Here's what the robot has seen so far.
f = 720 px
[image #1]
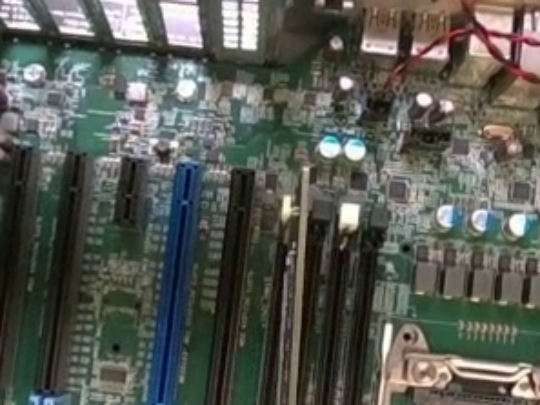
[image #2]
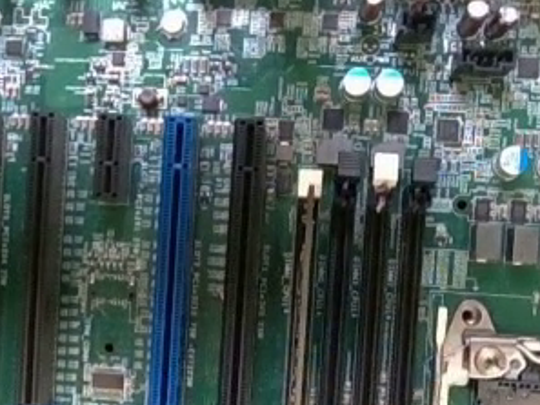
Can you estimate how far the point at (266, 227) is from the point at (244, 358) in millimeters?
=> approximately 39 millimetres
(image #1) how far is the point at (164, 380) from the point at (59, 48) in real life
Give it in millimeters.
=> approximately 133 millimetres
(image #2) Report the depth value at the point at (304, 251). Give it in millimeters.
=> approximately 190 millimetres
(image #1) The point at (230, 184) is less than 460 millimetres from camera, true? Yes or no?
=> yes
